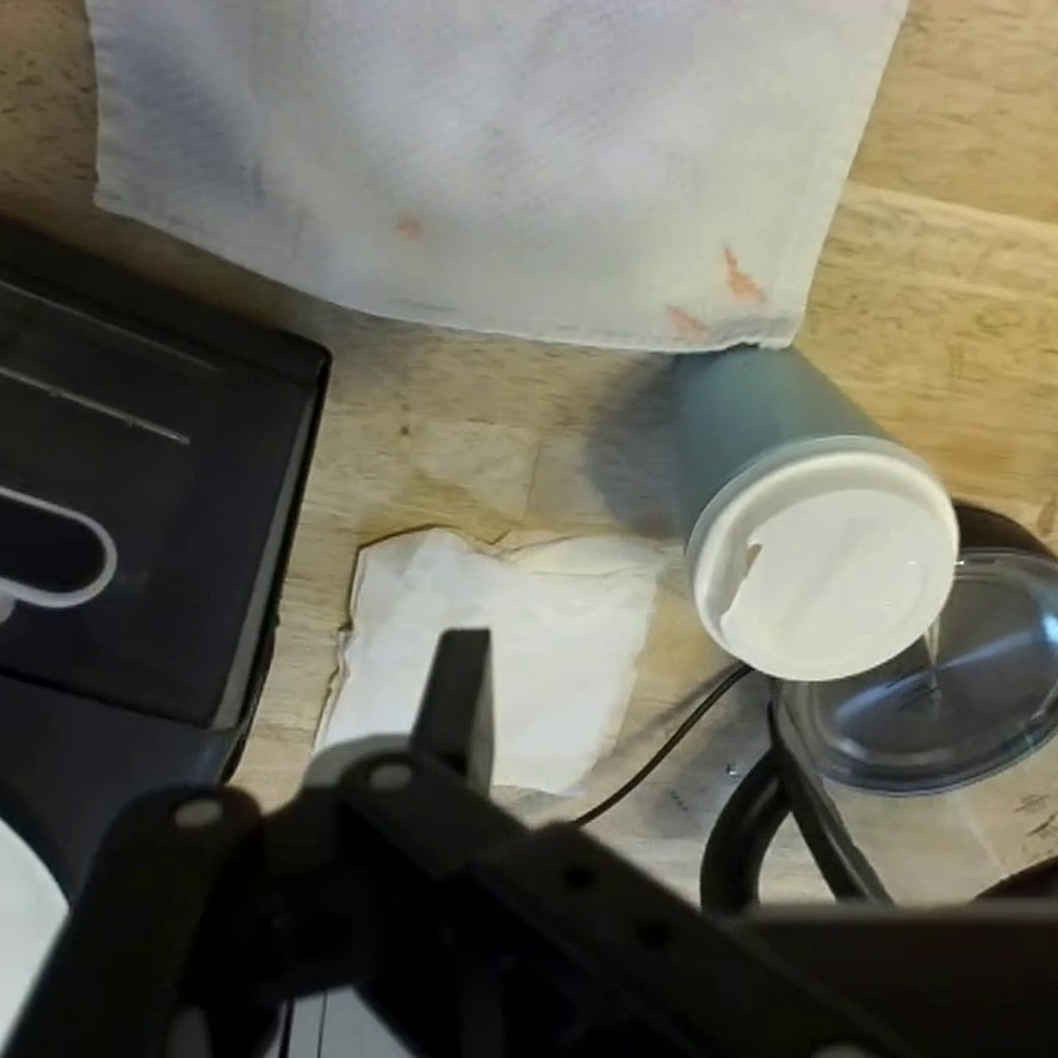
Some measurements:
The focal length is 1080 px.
Prompt: Which horizontal direction in the frame leads the white lid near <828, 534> to the napkin near <513, 166>? Return JSON.
Response: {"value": "left"}

Prompt: Is the white lid narrow enough to grasp if the fingers open to 55mm? Return JSON.
Response: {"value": false}

Prompt: Against the white lid, is the napkin near <513, 166> down or up in the picture? Return JSON.
Response: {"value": "up"}

